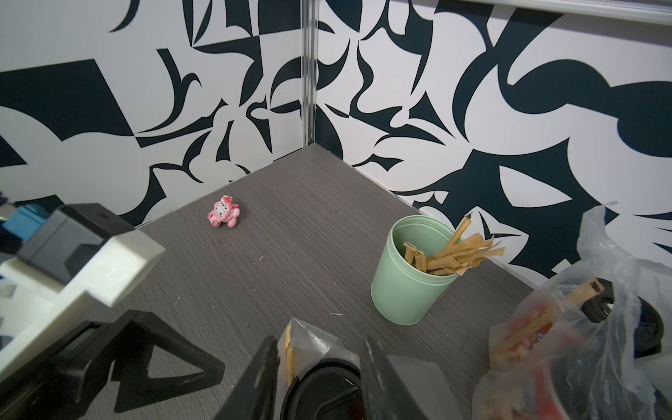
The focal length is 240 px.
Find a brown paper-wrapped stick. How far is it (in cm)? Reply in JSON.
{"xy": [444, 263], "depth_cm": 26.5}
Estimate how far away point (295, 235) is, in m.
0.534
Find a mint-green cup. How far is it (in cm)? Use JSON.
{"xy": [407, 291], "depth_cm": 34.2}
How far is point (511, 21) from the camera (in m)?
0.363
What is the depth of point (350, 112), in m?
0.667
